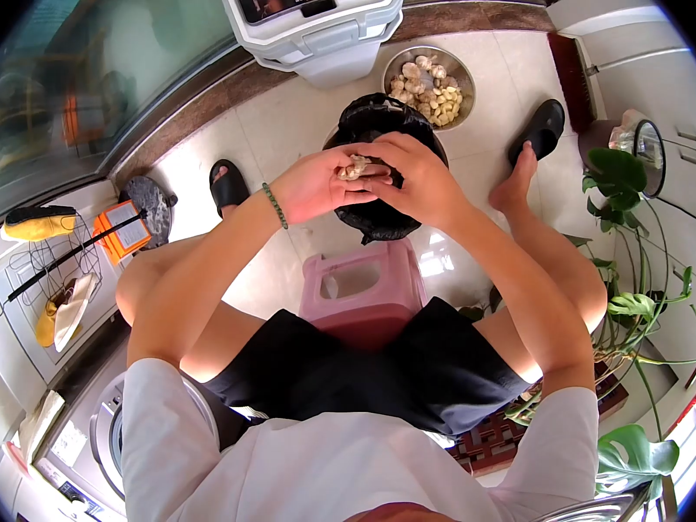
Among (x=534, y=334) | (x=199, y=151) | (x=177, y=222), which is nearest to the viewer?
(x=534, y=334)

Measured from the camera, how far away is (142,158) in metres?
0.680

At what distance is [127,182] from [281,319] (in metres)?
0.816

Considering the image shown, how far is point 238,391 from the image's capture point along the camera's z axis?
1.179 feet

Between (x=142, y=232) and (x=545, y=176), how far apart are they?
136.0 cm

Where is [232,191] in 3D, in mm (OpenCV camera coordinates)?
(-327, -201, 691)

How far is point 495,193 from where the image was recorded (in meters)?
0.670

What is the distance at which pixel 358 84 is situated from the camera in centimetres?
59.9

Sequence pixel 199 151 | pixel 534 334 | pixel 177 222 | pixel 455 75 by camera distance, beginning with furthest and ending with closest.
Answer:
pixel 177 222 > pixel 199 151 > pixel 455 75 > pixel 534 334

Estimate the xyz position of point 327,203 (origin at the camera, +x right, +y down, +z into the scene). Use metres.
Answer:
(-0.026, -0.072, 0.334)

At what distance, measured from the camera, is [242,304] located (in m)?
0.944

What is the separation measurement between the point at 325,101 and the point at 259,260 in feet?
1.710

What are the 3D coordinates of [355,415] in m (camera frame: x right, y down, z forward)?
(0.011, 0.210, 0.320)

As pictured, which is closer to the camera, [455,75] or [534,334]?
[534,334]

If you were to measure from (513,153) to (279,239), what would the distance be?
736mm

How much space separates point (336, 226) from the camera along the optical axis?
77.2 cm

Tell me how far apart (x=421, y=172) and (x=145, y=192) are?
900 millimetres

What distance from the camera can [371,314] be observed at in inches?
20.84

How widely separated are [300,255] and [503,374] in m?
0.640

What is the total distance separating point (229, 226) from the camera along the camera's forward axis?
0.287 meters

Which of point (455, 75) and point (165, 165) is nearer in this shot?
point (455, 75)

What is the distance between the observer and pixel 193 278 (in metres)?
0.274

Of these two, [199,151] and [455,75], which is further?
[199,151]
